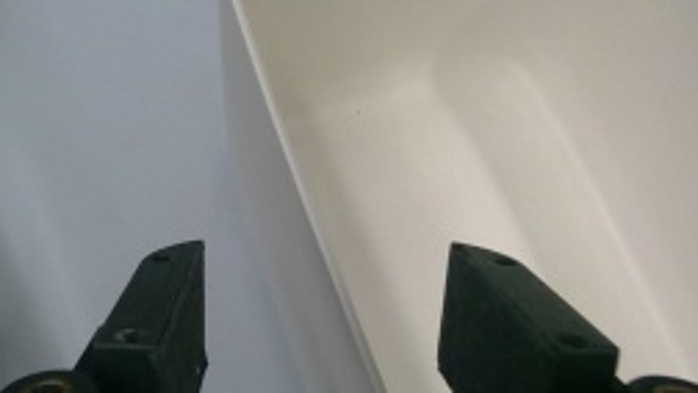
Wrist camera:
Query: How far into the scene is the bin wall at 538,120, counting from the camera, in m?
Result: 0.310m
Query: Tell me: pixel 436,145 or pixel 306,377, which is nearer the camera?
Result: Pixel 306,377
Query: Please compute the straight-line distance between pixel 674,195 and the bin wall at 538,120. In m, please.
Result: 0.068m
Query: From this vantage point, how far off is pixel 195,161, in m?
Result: 0.277m
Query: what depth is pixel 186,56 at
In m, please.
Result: 0.296m
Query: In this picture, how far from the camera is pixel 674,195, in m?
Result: 0.278m
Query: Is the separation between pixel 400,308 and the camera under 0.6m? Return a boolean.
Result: True
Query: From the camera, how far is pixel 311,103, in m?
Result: 0.292m
